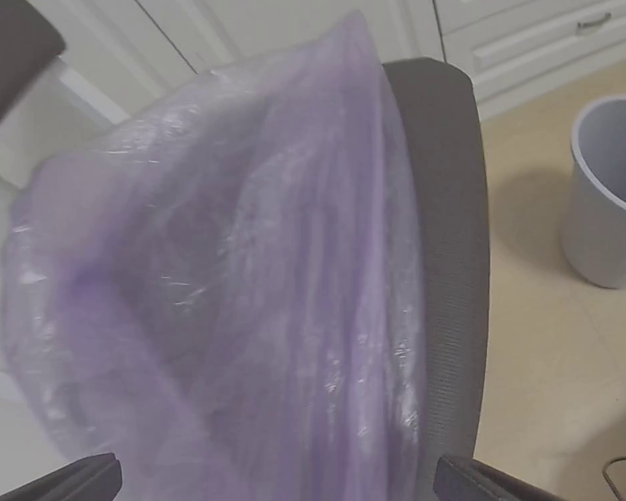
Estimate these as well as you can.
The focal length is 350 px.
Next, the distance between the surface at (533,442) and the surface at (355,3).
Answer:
about 72.8 cm
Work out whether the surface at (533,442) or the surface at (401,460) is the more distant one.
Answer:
the surface at (533,442)
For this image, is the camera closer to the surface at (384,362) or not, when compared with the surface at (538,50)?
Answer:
yes
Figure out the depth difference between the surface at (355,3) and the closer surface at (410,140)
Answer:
about 26.1 cm
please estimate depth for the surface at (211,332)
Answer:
about 17.8 cm
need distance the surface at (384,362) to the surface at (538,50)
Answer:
about 81.9 cm
